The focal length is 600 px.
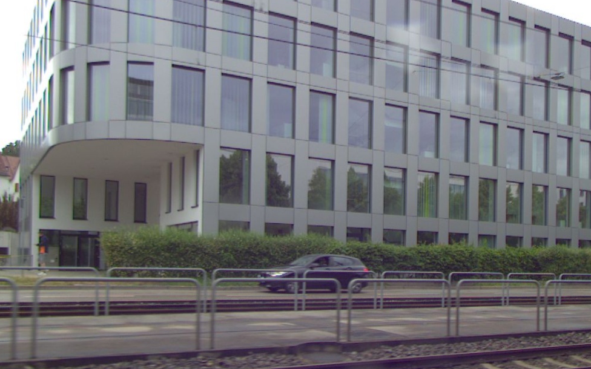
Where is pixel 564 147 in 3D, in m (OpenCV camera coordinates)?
(19.42, -2.59, 42.98)

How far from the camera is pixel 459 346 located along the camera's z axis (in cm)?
933

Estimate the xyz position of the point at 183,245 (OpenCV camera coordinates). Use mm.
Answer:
(-4456, 2368, 23852)

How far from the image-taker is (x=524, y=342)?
392 inches

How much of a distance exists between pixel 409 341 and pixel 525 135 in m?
34.8

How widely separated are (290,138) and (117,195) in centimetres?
1738

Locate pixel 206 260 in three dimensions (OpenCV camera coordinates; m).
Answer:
(-3.66, 3.01, 24.45)

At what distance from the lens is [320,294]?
19807mm

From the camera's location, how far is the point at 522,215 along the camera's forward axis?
39966 mm

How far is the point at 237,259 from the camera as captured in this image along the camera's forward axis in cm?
2499

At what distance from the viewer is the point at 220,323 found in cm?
1052

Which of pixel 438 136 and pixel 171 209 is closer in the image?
pixel 171 209

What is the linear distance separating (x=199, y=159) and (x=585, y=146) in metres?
30.2

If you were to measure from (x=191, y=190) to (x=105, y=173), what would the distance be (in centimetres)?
1413

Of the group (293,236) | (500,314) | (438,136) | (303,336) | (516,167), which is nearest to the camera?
(303,336)

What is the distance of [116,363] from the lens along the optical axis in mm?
7054

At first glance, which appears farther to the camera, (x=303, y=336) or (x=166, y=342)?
(x=303, y=336)

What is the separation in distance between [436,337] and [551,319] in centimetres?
417

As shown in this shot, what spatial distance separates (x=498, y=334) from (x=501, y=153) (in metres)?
31.4

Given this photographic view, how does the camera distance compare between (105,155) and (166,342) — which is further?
(105,155)

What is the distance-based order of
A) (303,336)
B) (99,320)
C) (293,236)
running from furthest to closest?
(293,236) > (99,320) > (303,336)

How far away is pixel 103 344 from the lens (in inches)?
309

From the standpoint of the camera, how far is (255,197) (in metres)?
30.6
